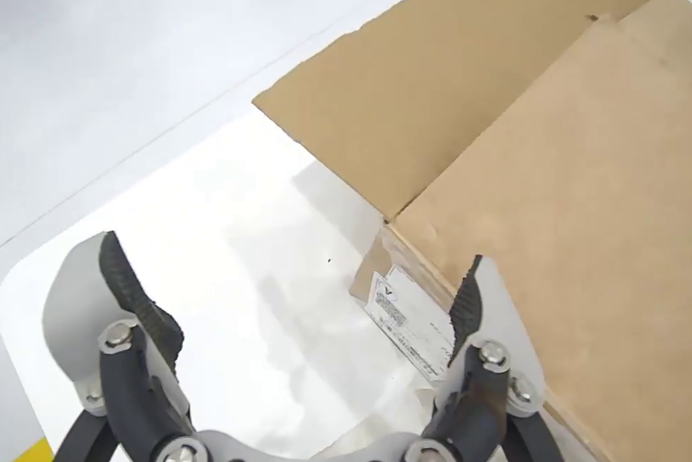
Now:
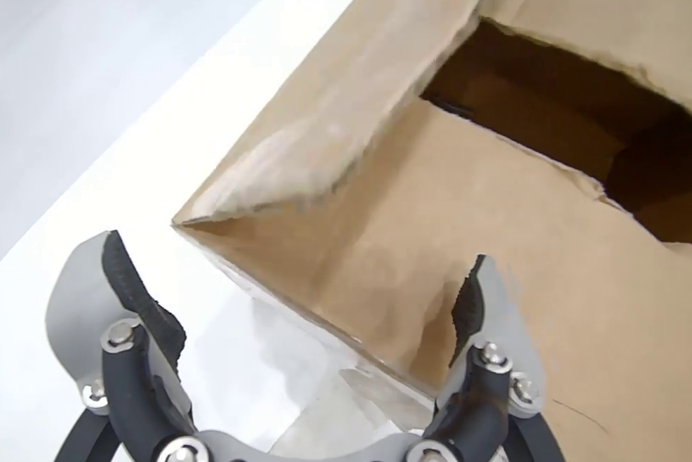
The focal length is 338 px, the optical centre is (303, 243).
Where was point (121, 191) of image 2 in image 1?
[238, 166]
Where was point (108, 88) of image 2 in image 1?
[197, 49]
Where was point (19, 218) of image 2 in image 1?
[85, 149]
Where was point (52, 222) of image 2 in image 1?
[168, 177]
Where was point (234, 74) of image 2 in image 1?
hidden
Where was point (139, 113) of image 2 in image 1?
[221, 80]
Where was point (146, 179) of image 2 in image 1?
[263, 161]
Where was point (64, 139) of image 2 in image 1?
[145, 86]
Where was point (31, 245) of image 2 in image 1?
[143, 193]
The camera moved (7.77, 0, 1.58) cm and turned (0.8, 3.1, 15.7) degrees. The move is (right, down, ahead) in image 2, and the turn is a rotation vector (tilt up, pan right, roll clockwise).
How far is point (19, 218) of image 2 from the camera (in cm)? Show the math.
Match in image 1: (85, 149)
Lens distortion: too large to triangulate
Depth: about 108.9 cm
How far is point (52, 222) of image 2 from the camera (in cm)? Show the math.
Match in image 1: (168, 177)
Lens distortion: too large to triangulate
Depth: about 32.8 cm
